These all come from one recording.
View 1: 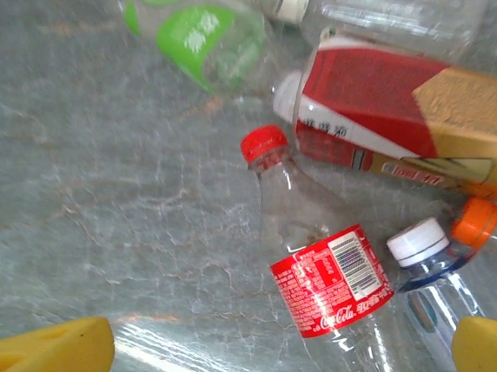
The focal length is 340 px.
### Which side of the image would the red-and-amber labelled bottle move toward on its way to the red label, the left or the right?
Left

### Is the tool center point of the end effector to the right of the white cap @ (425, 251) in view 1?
No

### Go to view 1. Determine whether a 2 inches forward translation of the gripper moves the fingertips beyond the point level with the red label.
No

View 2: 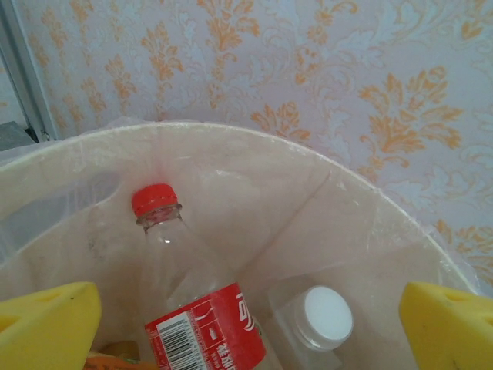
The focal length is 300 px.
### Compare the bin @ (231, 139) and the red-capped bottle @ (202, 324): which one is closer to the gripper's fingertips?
The red-capped bottle

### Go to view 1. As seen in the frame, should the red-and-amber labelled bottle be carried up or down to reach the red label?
Down

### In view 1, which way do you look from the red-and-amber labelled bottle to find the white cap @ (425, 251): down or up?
Down

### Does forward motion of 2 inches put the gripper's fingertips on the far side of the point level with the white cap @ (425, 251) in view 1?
No

